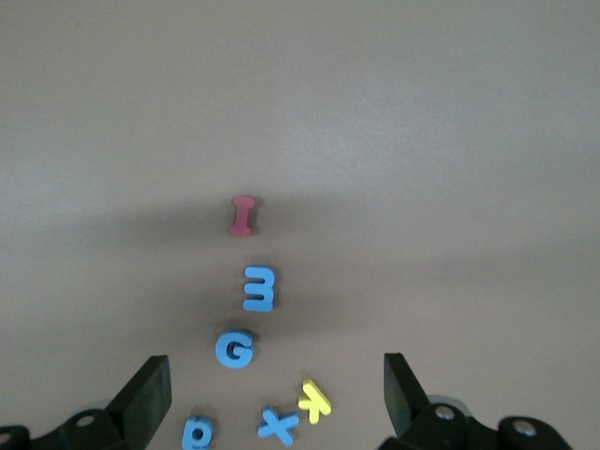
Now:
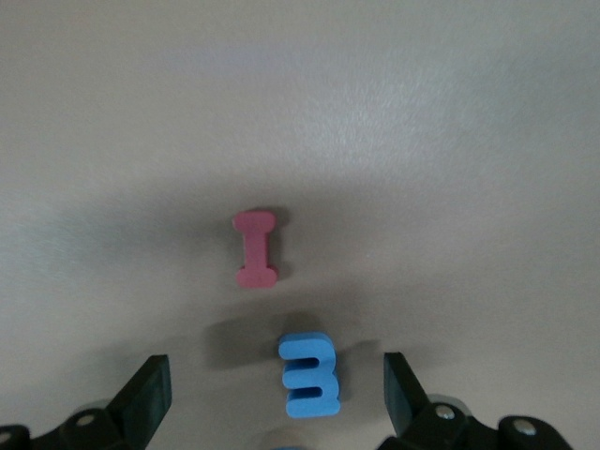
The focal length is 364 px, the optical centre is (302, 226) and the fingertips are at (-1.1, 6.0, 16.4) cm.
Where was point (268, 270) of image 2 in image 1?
[247, 228]
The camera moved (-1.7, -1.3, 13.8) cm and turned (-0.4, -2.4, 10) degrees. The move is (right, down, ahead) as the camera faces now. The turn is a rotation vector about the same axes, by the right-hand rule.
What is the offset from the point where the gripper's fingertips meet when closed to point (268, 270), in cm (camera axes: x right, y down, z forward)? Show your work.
Match in image 1: (247, 228)
Lens distortion: small
Corrected for the turn = (247, 228) rotated by (0.4, 2.4, -10) degrees = (263, 234)
Parallax in y = 234 - 270 = -36 px
Pixels from centre = 234 - 226 = 8 px
Depth = (focal length · move down - pixels from centre · move ahead) / parallax = (364 · (-1.3) - 8 · 13.8) / (-36) = (-473.2 - 110.4) / (-36) = -583.6 / (-36) = 16.2 cm
Right of the camera = (x - centre x) · depth / focal length = (268 - 302) · 16.2 / 364 = -1.5 cm
Down from the camera = (y - centre y) · depth / focal length = (270 - 226) · 16.2 / 364 = 2.0 cm
From the fingertips = (right, down, depth) - fingertips = (-1.5, 2.0, 16.2) - (-1.1, 6.0, 16.4) = (-0.4, -4.0, -0.2) cm
Between the fingers? no
